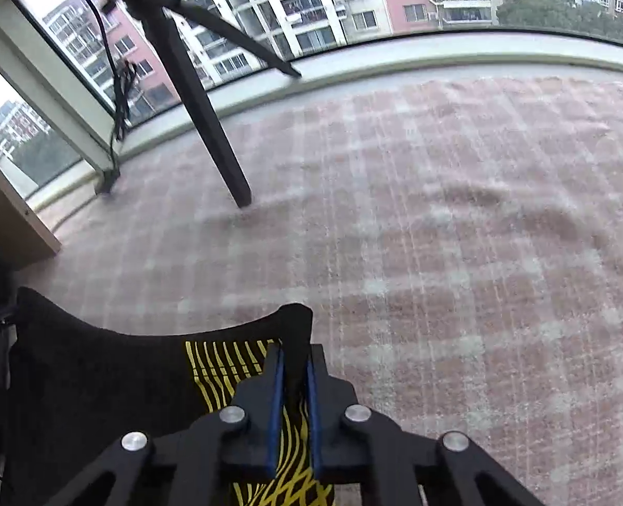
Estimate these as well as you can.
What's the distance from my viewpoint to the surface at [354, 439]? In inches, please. In camera coordinates, the surface at [354, 439] has a depth of 2.8 in.
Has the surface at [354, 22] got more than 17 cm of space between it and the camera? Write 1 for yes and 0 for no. 1
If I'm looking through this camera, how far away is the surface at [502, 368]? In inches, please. Measured from the camera, the surface at [502, 368] is 5.4 in away.
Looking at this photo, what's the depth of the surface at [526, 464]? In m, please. The camera is separated from the surface at [526, 464] by 0.107 m.
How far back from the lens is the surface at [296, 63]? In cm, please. From the viewpoint of this photo, the surface at [296, 63] is 31.2 cm away.
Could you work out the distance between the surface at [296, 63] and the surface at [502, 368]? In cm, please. distance from the surface at [296, 63] to the surface at [502, 368] is roughly 34.2 cm
